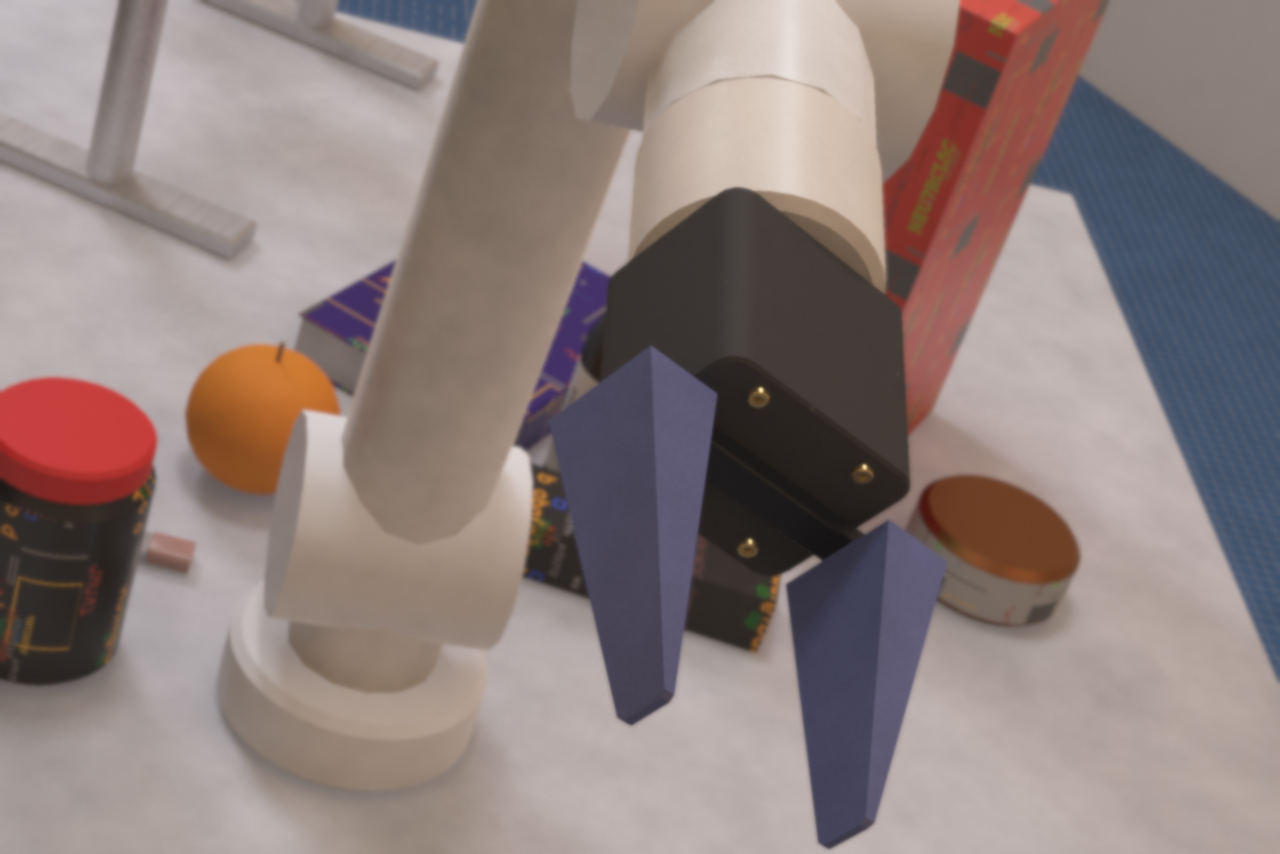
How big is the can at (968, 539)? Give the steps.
Actual size ≈ 8.3 cm
Endpoints: (912, 512), (1067, 589)
Size in the image = √((1067 - 912)² + (589 - 512)²) = 173 px
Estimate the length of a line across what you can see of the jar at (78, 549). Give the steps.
Actual size ≈ 11.7 cm
Endpoints: (78, 679), (79, 380)
Size in the image = √((79 - 78)² + (679 - 380)²) = 299 px
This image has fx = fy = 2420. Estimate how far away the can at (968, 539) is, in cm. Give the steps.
Depth = focal length · actual size / size in the image = 2420 · 8.3 / 173 = 116.1 cm
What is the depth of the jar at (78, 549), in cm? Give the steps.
Depth = focal length · actual size / size in the image = 2420 · 11.7 / 299 = 94.7 cm
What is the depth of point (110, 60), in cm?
122.1
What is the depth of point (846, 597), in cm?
55.1
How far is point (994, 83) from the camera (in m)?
1.053
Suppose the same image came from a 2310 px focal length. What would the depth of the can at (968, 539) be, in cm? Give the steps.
Depth = focal length · actual size / size in the image = 2310 · 8.3 / 173 = 110.8 cm
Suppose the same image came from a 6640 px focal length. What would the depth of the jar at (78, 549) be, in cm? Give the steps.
Depth = focal length · actual size / size in the image = 6640 · 11.7 / 299 = 259.8 cm
